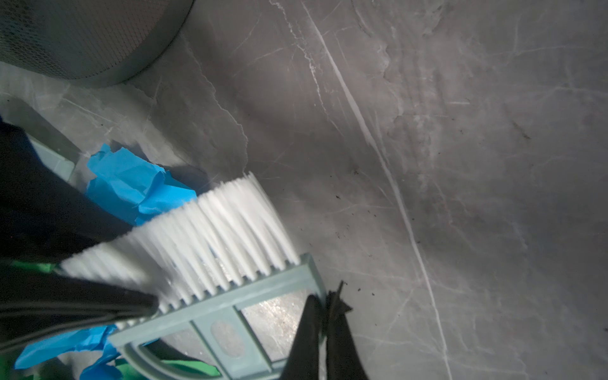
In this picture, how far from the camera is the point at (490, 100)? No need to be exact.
about 150mm
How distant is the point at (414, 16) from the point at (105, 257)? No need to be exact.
about 228mm
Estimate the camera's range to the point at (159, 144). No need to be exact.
about 190mm
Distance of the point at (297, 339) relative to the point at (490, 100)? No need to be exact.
about 182mm
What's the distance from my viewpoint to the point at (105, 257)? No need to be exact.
about 87mm
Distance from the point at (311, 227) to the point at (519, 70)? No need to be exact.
about 180mm
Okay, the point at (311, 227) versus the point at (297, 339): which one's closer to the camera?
the point at (297, 339)
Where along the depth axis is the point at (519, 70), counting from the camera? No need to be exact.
about 148mm
